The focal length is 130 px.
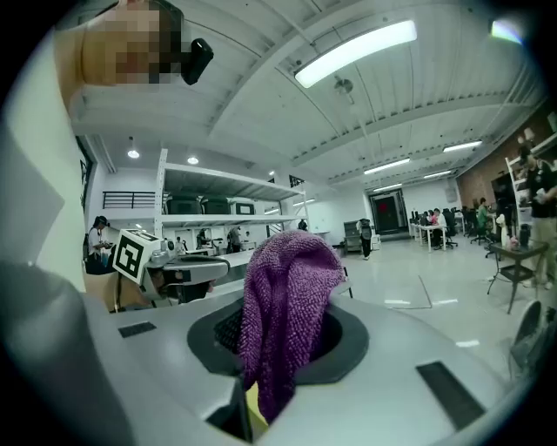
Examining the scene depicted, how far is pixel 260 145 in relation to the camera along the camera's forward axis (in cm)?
231.1

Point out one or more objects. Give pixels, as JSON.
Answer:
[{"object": "purple cloth", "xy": [286, 313]}]

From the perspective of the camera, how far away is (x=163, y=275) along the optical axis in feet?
0.497

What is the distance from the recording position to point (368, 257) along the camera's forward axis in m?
3.834

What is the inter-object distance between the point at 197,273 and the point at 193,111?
2174 mm

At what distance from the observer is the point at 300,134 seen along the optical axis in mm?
2127

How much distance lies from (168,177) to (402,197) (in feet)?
27.375

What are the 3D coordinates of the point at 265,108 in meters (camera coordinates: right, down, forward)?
(-0.217, -1.576, 1.481)

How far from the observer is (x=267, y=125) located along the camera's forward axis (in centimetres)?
183.6

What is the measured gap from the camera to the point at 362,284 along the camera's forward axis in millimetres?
2292

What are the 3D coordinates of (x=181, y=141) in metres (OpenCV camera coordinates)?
(-1.443, -1.176, 1.466)

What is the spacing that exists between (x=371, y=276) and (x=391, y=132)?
10.346ft

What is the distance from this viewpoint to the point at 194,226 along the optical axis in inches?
55.14

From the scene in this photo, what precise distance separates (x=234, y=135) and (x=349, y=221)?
190.66 inches

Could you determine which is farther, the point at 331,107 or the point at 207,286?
the point at 331,107

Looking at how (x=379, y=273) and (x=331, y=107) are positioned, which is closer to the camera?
(x=331, y=107)

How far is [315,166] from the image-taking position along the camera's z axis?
3.435 metres

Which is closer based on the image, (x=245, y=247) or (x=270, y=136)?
(x=270, y=136)
